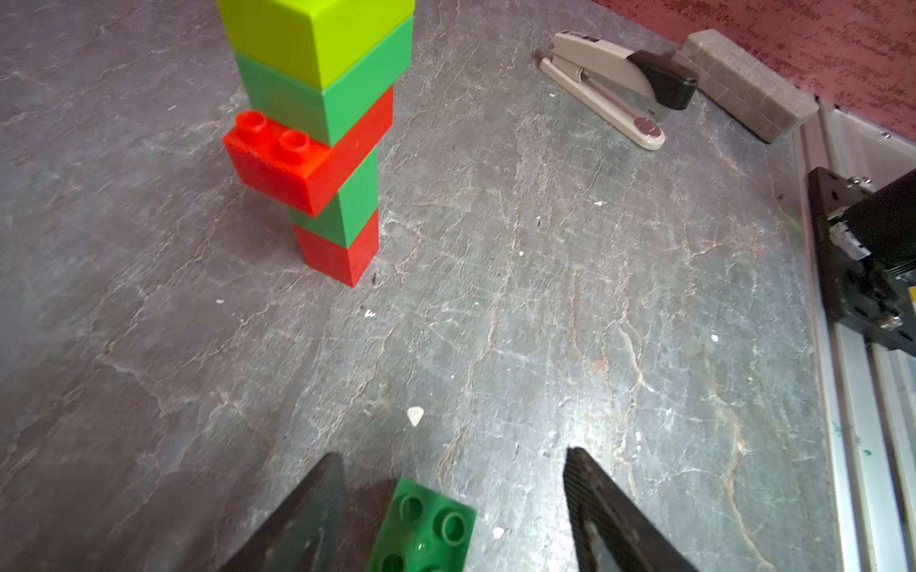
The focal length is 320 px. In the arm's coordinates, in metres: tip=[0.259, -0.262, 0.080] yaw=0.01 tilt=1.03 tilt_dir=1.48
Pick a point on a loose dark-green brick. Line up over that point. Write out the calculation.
Loose dark-green brick: pixel (427, 525)
Going straight down, the gripper lands at: (429, 476)
Gap right in the image ≈ -0.003 m
Gap up in the image ≈ -0.016 m
Image right, in the arm's axes = (cos(yaw), sin(yaw)) = (cos(0.01), sin(0.01)) = (1.000, 0.010)
Image up, in the arm's axes = (-sin(yaw), cos(yaw)) = (-0.010, 1.000)
Move = gap right * image right + gap up * image up = -0.003 * (1.000, 0.010) + (-0.016) * (-0.010, 1.000) = (-0.003, -0.016) m
New position = tip + move = (0.259, -0.262) + (-0.003, -0.016) = (0.256, -0.278) m
Length of the move = sqrt((-0.003)^2 + (-0.016)^2) = 0.016 m
Already lined up (within 0.02 m)? 0.016 < 0.02, so yes
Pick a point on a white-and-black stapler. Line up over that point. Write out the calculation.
White-and-black stapler: pixel (620, 85)
Going straight down, the gripper lands at: (429, 476)
Gap right in the image ≈ 0.172 m
Gap up in the image ≈ 0.315 m
Image right, in the arm's axes = (cos(yaw), sin(yaw)) = (cos(0.01), sin(0.01)) = (1.000, 0.010)
Image up, in the arm's axes = (-sin(yaw), cos(yaw)) = (-0.010, 1.000)
Move = gap right * image right + gap up * image up = 0.172 * (1.000, 0.010) + 0.315 * (-0.010, 1.000) = (0.169, 0.317) m
New position = tip + move = (0.259, -0.262) + (0.169, 0.317) = (0.428, 0.055) m
Length of the move = sqrt(0.169^2 + 0.317^2) = 0.359 m
Already lined up (within 0.02 m)? 0.359 >= 0.02, so no
